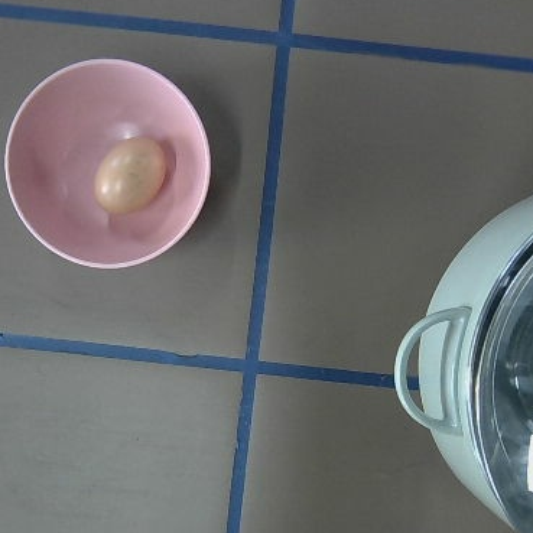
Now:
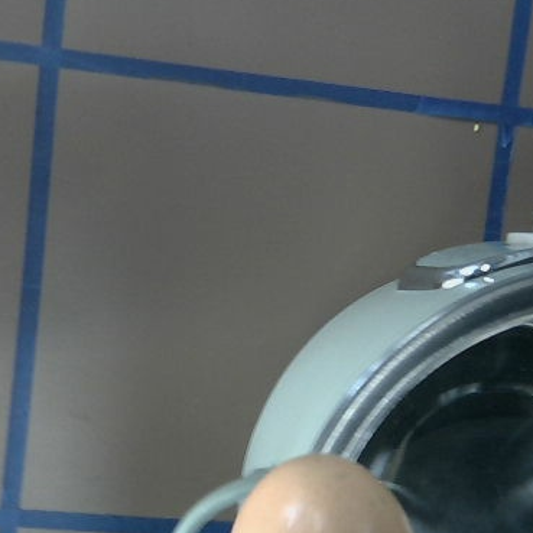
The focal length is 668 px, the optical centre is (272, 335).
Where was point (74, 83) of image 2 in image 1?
[300, 58]
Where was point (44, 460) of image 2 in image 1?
[274, 326]
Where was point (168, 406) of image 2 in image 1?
[361, 290]
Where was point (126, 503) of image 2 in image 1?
[330, 359]
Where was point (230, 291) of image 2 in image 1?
[408, 207]
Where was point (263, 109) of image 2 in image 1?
[435, 74]
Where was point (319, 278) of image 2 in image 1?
[474, 197]
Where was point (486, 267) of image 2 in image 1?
out of view
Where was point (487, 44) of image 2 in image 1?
out of view
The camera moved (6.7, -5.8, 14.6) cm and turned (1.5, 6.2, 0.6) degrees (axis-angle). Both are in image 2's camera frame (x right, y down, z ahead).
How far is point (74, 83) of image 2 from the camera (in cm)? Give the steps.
Match in image 1: (300, 58)
Lens distortion: small
With the camera's turn undone = (300, 58) rotated by (-1.5, -6.2, -0.6) degrees = (225, 78)
Disparity in x = 225 - 74 = 151 px
Pixels from centre = 225 - 272 = -47 px
Depth = (focal length · move right - pixels from centre · move ahead) / disparity = (668 · 6.7 - (-47) · 14.6) / 151 = (4475.6 - (-686.2)) / 151 = 5161.8 / 151 = 34.2 cm
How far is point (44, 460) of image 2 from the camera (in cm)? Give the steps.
Match in image 1: (274, 326)
Lens distortion: small
With the camera's turn undone = (274, 326) rotated by (-1.5, -6.2, -0.6) degrees = (201, 344)
Disparity in x = 201 - 44 = 157 px
Pixels from centre = 201 - 272 = -71 px
Depth = (focal length · move right - pixels from centre · move ahead) / disparity = (668 · 6.7 - (-71) · 14.6) / 157 = (4475.6 - (-1036.6)) / 157 = 5512.2 / 157 = 35.1 cm
